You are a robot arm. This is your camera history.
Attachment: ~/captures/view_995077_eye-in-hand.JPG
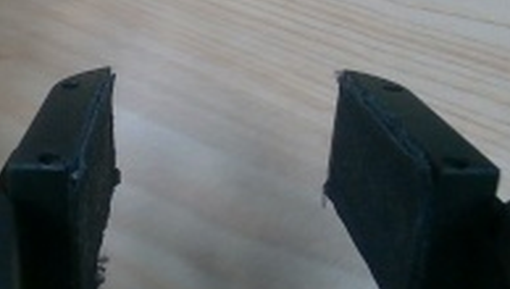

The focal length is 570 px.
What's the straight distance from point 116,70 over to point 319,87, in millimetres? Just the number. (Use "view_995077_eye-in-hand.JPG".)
60
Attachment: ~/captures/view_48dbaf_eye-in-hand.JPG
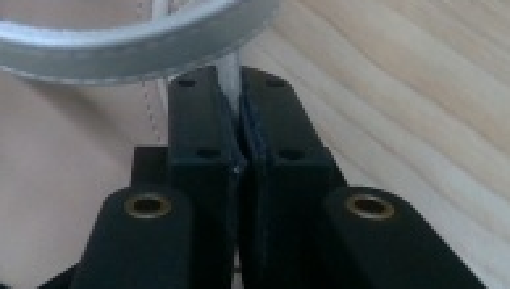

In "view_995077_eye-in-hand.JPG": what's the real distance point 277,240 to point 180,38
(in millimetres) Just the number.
68
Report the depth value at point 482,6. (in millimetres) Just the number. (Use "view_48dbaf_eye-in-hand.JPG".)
178
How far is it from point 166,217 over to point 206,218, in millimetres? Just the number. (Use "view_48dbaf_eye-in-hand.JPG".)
10
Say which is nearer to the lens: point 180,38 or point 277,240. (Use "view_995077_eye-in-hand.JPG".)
point 277,240
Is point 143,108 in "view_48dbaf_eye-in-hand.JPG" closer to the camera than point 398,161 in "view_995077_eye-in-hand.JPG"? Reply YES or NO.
NO.
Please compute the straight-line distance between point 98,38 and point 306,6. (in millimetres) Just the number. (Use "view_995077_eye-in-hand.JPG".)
67
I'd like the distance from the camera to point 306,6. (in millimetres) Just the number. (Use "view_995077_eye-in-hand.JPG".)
185
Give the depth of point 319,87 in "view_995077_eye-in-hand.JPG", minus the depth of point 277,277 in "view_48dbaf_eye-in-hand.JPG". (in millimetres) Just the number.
89
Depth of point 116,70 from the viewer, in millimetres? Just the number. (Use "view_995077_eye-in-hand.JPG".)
165
